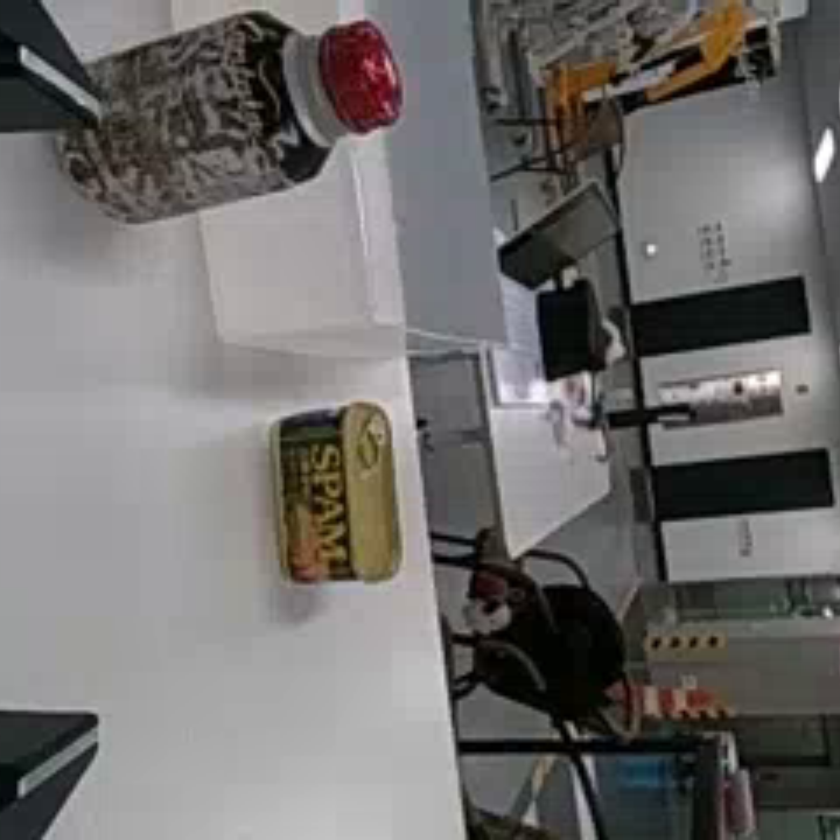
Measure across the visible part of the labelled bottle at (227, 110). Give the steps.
Physical size ≈ 13.5 cm
Edges: (62, 152), (398, 68)
Size in the image = √((398 − 62)² + (152 − 68)²) = 346 px
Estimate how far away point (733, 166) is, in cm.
679.4
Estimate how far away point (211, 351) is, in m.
0.383
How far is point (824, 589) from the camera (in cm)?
685.4
